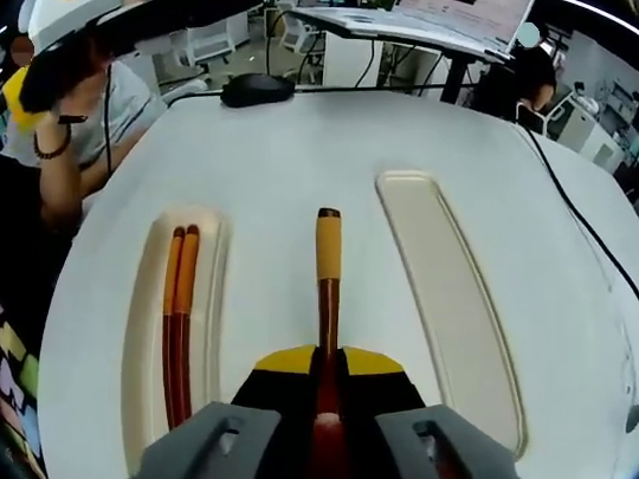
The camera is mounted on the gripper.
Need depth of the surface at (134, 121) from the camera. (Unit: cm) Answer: 42.6
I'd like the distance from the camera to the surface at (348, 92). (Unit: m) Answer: 0.311
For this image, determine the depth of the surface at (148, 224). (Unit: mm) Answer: 167
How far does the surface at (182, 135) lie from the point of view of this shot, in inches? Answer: 9.6
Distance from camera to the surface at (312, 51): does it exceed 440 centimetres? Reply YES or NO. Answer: NO
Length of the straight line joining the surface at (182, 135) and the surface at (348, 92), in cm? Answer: 23.1
